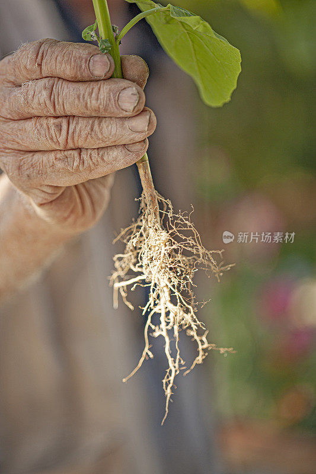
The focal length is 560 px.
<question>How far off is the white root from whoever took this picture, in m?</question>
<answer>0.289 m</answer>
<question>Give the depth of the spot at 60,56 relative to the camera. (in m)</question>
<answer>0.234 m</answer>
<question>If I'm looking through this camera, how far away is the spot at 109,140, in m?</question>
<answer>0.240 m</answer>
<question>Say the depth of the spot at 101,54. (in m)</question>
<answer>0.227 m</answer>
